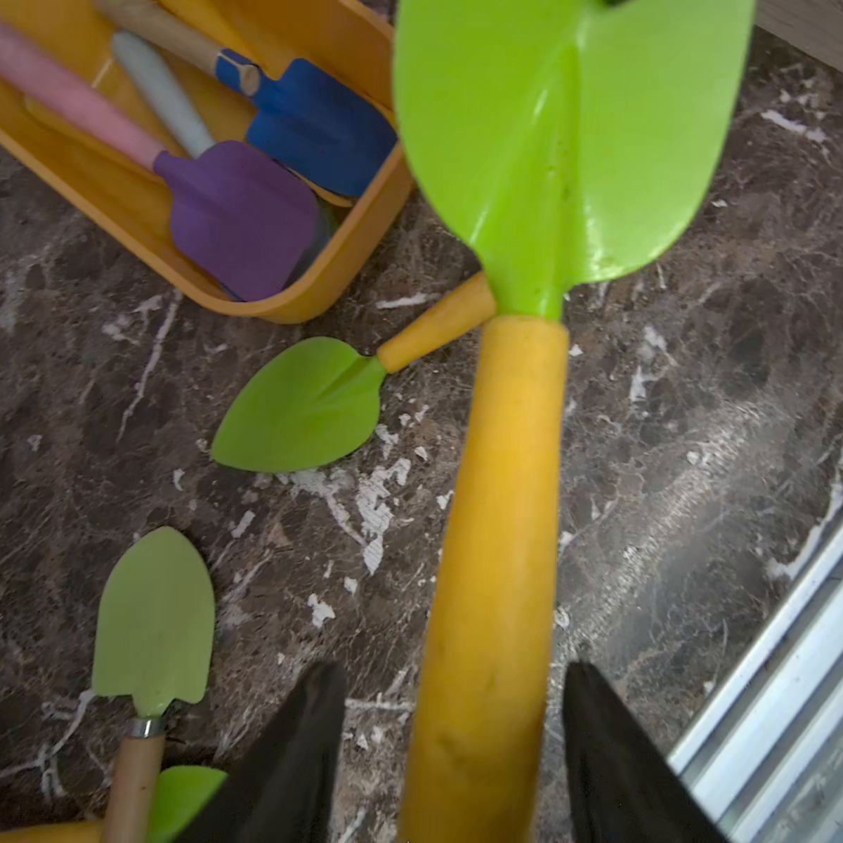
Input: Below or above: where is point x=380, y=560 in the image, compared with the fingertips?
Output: Above
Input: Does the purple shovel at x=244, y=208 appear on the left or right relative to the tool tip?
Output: Left
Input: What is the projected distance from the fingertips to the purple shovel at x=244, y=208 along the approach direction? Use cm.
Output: ~23.8 cm
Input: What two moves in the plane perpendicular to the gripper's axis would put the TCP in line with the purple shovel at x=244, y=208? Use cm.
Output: Left 12.1 cm, up 6.6 cm
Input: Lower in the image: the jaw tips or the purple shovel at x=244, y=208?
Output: The jaw tips
